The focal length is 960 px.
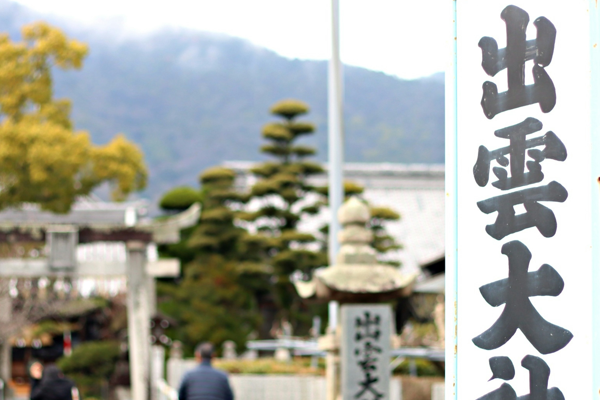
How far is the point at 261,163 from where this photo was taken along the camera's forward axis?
30.2 metres

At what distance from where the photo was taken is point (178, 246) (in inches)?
1387

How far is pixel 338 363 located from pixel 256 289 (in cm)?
2088

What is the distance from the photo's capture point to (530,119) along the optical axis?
11.0ft

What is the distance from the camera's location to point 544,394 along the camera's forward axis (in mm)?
3202

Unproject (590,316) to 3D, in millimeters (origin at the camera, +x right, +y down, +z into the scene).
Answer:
(952, 382, 3142)

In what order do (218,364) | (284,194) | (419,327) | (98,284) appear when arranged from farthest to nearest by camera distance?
1. (284,194)
2. (419,327)
3. (98,284)
4. (218,364)

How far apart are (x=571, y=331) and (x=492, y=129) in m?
0.77

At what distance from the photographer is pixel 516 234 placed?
3327 mm

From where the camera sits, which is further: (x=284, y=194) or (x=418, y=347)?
(x=284, y=194)

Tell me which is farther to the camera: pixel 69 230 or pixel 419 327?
pixel 419 327

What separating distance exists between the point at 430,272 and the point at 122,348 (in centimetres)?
1103

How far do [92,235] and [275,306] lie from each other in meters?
16.5

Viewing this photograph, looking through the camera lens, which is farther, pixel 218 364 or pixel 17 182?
pixel 17 182

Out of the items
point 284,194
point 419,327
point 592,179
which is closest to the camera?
point 592,179

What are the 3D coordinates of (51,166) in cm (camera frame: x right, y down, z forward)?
(-600, -80, 2335)

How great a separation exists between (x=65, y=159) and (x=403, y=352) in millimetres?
11847

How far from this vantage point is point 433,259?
31128 mm

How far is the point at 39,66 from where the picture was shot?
82.0 ft

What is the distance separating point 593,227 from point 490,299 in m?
0.44

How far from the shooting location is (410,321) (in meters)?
26.9

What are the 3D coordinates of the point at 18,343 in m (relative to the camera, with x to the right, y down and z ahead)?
(-11.08, 5.64, 37.83)

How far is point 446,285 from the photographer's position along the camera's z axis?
135 inches
